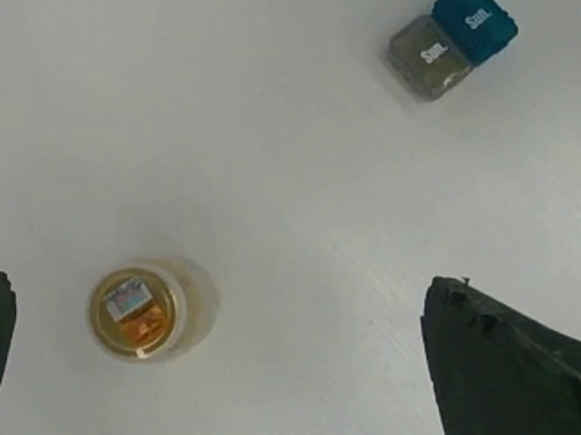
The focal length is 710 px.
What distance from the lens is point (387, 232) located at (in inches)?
14.81

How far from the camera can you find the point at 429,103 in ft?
1.254

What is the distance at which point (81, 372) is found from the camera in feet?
1.213

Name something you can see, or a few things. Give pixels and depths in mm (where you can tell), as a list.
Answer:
- small clear vial (135,313)
- teal box (477,24): 362 mm
- grey box (430,56): 362 mm

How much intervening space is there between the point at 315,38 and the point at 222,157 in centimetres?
8.2

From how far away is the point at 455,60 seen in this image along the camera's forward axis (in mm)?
362

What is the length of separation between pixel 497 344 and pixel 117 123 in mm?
304

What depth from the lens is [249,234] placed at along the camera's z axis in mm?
376

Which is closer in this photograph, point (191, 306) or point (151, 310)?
point (151, 310)

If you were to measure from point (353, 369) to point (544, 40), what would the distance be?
0.202 metres

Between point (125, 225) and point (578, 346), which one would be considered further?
point (125, 225)

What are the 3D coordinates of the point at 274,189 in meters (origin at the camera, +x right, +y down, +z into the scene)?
(-0.009, -0.015, 0.378)

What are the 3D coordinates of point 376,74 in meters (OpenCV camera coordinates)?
(0.046, -0.077, 0.384)

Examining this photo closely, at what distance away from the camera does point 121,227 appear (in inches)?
14.81

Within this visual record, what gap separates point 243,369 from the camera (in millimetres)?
370

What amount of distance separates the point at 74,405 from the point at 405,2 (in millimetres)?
280

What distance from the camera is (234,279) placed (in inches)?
14.72
